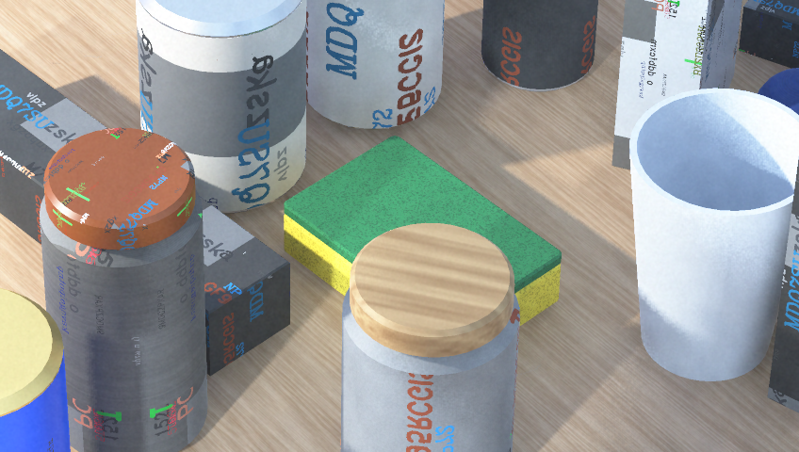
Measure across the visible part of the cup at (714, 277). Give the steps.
Actual span: about 12.5 cm
Edges: (714, 88), (714, 380)
Span in the image = 380 - 88 = 292 px
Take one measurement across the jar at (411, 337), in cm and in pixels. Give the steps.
Actual span: about 7.0 cm
Edges: (342, 337), (518, 337)
Span in the image = 518 - 342 = 176 px
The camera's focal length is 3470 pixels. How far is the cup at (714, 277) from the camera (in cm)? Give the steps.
Depth = focal length * actual span / span in the image = 3470 * 12.5 / 292 = 148.5 cm
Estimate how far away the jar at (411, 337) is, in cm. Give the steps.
Depth = focal length * actual span / span in the image = 3470 * 7.0 / 176 = 138.0 cm
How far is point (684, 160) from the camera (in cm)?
146.8
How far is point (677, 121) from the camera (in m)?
1.454
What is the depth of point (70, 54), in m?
1.627
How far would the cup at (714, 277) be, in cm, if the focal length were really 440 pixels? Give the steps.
Depth = focal length * actual span / span in the image = 440 * 12.5 / 292 = 18.8 cm
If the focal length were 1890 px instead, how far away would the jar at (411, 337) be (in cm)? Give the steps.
Depth = focal length * actual span / span in the image = 1890 * 7.0 / 176 = 75.2 cm
